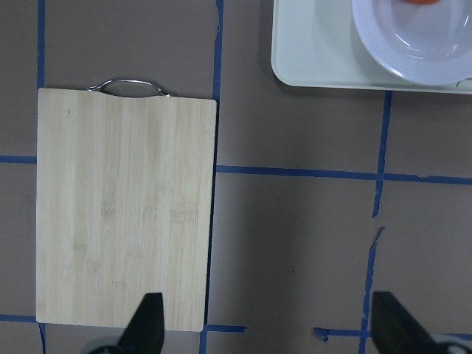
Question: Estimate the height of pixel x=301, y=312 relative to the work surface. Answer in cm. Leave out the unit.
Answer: 0.0

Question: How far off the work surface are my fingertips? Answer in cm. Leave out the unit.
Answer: 32.9

